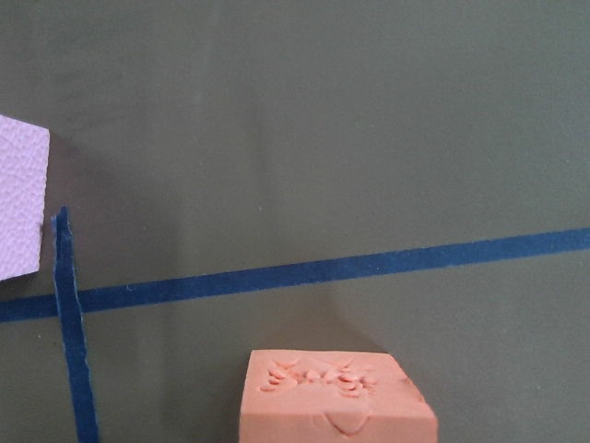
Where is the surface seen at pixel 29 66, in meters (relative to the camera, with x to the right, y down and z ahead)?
(-0.111, -0.066, 0.179)

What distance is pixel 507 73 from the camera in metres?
0.188

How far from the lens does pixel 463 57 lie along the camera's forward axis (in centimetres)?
18.7

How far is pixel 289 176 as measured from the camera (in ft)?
0.610

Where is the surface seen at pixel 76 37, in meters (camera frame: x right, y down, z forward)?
(-0.092, -0.078, 0.180)

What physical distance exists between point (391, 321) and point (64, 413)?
0.484 ft

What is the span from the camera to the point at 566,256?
193 millimetres

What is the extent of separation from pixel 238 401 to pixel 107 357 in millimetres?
60

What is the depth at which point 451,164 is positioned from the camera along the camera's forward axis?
7.43 inches

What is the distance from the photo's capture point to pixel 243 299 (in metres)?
0.187

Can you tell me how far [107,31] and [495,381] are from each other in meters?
0.228

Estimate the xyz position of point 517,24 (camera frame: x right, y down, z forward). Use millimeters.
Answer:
(98, -88, 188)

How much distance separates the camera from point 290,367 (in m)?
0.168

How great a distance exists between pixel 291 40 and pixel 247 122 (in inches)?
1.57

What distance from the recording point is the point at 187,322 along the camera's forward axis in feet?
0.610

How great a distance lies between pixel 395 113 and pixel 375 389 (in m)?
0.113

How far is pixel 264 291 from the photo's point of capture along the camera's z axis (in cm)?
18.7

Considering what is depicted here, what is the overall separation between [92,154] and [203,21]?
0.073 metres
